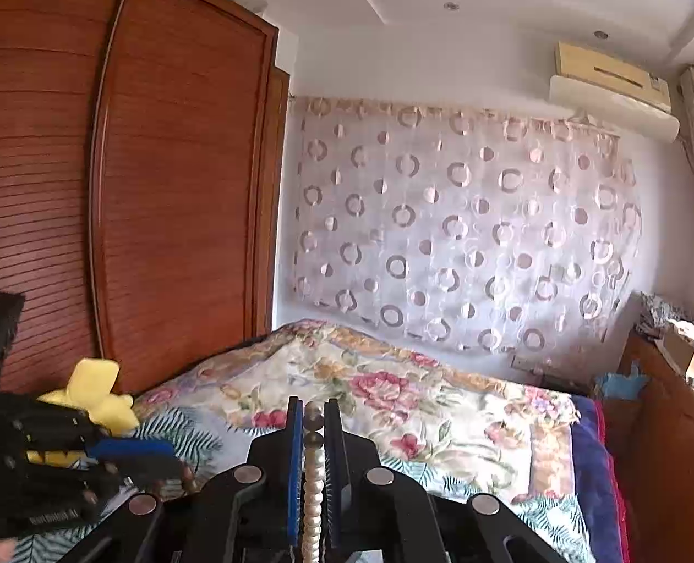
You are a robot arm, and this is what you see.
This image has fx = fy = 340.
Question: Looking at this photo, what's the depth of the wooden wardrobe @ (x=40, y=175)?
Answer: About 0.561m

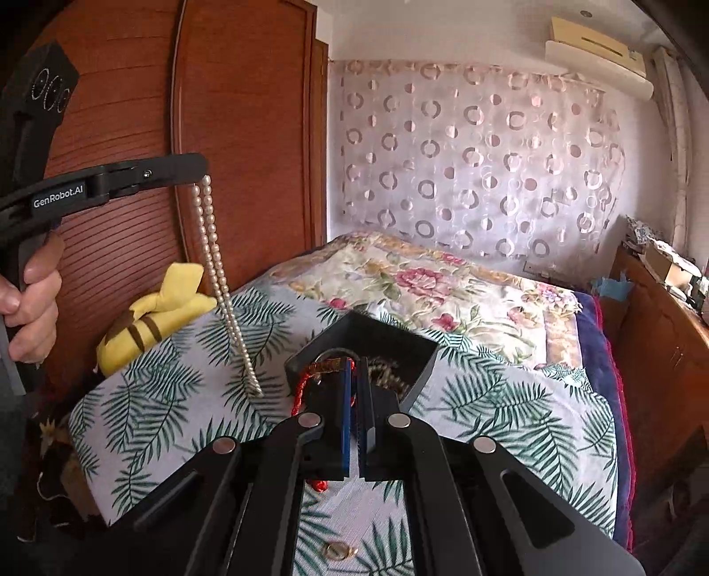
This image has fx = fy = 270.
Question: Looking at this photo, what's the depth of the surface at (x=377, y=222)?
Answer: About 2.244m

